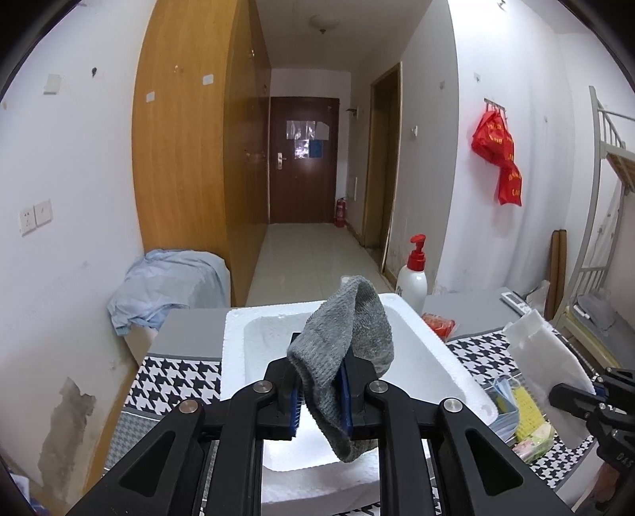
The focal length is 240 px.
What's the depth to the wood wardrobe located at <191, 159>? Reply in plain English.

The z-distance from the camera to the wood wardrobe located at <191, 159> is 41.8 inches.

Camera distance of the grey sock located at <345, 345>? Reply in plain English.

Relative to the camera, the grey sock located at <345, 345> sits at a depth of 3.4 inches.

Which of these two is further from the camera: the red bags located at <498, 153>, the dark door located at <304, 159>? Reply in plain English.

For the red bags located at <498, 153> versus the dark door located at <304, 159>, the deeper object is the dark door.

